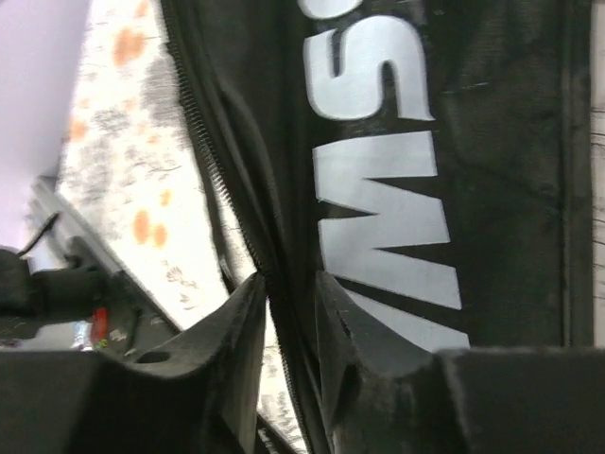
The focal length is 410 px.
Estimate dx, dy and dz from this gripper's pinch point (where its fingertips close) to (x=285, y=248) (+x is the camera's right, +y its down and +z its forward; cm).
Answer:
(-0.3, -1.1, 3.1)

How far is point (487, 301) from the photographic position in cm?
19.3

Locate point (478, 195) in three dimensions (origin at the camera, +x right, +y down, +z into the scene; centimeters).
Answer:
(8.4, -1.5, 19.6)

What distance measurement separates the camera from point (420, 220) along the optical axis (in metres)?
0.214

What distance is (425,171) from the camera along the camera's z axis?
8.38 inches

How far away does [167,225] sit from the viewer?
39.8 cm

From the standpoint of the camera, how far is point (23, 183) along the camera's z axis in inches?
26.12

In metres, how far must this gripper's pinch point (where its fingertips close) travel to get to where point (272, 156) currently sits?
0.094

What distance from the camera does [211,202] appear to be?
35.4 cm

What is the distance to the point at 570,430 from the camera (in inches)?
1.18

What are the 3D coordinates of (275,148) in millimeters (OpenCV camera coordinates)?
(-15, -43, 226)

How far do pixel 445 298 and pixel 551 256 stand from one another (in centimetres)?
5.0

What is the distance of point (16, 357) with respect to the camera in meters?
0.033

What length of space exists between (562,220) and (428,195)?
60 mm

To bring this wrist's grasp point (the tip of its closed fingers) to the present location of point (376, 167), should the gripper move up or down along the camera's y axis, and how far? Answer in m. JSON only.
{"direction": "up", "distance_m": 0.053}

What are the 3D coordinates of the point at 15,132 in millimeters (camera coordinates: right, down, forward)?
(-452, -148, 627)

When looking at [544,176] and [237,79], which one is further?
[237,79]

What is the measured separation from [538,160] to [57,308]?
0.460m

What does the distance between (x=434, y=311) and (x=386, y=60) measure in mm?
138

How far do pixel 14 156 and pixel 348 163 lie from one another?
63.7 cm

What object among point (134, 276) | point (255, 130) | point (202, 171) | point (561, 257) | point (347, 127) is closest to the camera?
point (561, 257)

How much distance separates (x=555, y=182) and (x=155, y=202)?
1.147ft

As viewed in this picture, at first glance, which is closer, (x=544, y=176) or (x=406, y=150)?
(x=544, y=176)

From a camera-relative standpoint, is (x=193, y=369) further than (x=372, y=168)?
No

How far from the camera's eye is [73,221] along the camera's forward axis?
1.803 feet

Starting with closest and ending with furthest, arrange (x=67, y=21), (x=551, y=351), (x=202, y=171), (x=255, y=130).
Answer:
(x=551, y=351), (x=255, y=130), (x=202, y=171), (x=67, y=21)

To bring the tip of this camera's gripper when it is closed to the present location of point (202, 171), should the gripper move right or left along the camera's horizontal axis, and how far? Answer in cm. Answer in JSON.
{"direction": "left", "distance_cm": 8.5}
